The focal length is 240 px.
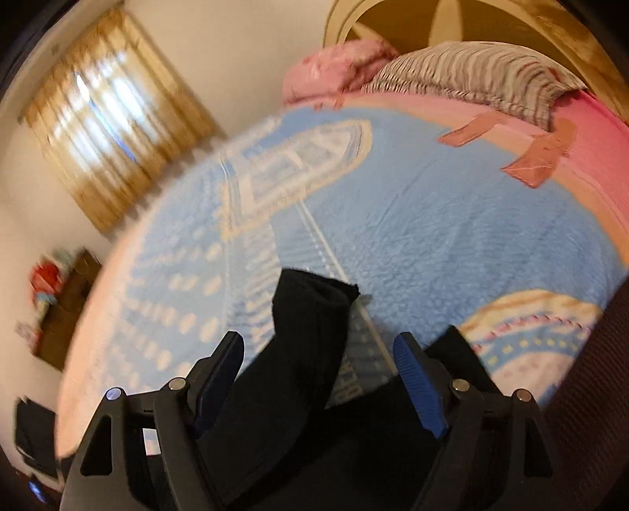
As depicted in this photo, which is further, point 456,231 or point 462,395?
point 456,231

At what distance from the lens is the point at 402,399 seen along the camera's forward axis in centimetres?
12.3

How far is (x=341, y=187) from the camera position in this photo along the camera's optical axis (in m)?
0.290

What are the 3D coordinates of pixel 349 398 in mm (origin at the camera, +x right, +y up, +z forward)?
(21, -81, 137)

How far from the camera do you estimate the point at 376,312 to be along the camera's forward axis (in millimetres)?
168

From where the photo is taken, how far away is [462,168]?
0.217m

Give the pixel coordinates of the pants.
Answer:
[311, 315]

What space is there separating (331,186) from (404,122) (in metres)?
0.201

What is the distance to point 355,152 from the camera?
33.8 centimetres

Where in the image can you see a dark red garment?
(590, 393)

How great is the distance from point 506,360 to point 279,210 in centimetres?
30.5

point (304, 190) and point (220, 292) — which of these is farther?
point (304, 190)

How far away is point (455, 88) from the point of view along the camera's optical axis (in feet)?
1.059

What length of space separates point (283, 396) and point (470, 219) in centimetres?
20.7

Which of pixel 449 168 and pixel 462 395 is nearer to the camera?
pixel 462 395

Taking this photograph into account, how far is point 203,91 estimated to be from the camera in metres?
1.410

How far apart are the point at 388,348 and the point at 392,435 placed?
0.058 metres

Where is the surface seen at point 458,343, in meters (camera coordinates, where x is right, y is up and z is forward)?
(0.087, -0.045, 0.126)

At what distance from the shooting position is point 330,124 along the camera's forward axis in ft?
1.580
